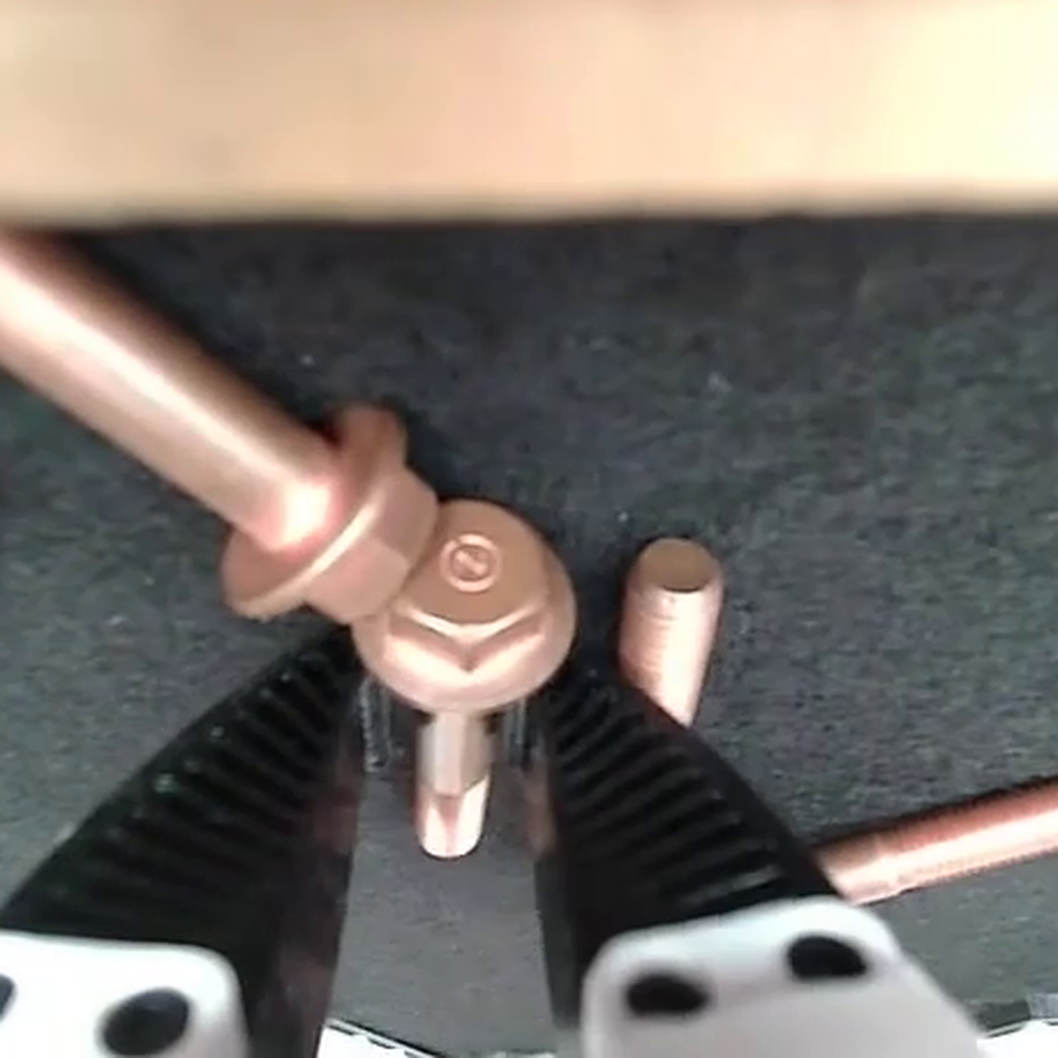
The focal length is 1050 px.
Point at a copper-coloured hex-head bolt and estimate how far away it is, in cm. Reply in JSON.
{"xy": [675, 583], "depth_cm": 10.6}
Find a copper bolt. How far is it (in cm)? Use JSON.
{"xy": [331, 520], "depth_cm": 8.8}
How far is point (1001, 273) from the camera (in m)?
0.081
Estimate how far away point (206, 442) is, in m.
0.083
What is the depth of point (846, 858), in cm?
16.4
